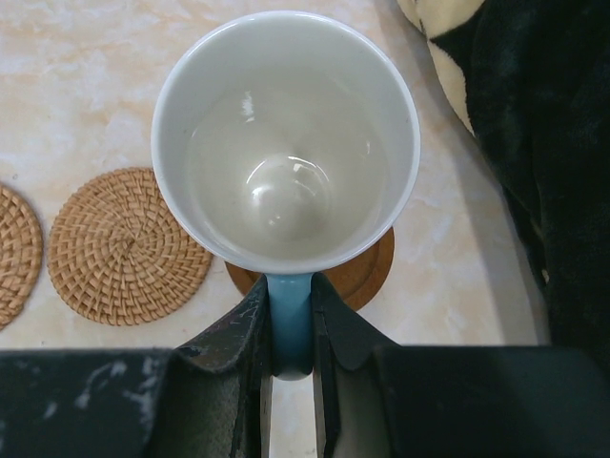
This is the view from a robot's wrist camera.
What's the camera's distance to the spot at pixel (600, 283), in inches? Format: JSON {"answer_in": 7.3}
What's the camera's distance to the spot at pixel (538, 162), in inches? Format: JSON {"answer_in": 8.6}
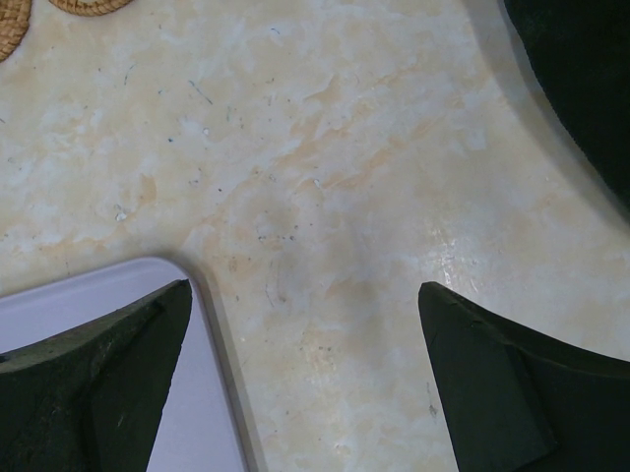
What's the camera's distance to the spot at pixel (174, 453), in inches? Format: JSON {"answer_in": 10.0}
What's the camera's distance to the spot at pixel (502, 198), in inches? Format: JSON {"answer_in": 9.5}
